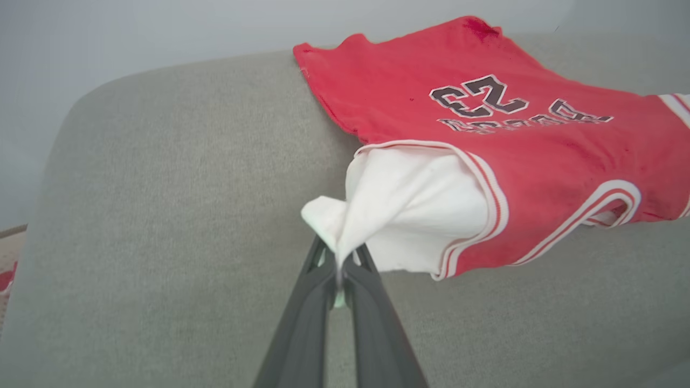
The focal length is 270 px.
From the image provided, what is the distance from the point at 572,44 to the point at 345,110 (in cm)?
40.8

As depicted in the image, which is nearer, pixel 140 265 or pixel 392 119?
pixel 140 265

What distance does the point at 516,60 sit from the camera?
368 millimetres

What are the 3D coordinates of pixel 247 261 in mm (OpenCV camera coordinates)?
(-84, 67, 234)

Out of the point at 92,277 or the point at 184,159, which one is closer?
the point at 92,277

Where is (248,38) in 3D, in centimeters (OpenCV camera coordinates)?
(-17.4, -27.2, 48.4)

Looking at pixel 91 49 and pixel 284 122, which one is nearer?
pixel 284 122

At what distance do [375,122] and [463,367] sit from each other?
0.243 meters

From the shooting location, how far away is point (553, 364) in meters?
0.220

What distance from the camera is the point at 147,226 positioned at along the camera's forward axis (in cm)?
25.3

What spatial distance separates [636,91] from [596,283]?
313 millimetres

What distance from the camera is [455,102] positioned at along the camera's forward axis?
315mm

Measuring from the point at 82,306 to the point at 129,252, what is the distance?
2.21 inches

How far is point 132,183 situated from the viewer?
27.9 centimetres

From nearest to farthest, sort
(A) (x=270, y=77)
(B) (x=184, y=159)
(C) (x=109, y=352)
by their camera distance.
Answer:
(C) (x=109, y=352), (B) (x=184, y=159), (A) (x=270, y=77)

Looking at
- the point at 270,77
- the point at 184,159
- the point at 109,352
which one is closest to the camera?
the point at 109,352

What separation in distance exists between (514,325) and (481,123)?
204 mm

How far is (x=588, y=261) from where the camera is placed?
24.8 centimetres

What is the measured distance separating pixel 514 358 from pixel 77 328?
0.374 meters

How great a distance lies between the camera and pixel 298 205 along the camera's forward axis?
261mm

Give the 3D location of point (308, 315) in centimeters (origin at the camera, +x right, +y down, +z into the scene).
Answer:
(-0.8, 3.0, 6.2)

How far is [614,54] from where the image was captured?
401mm

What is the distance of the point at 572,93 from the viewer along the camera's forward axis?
0.331 metres
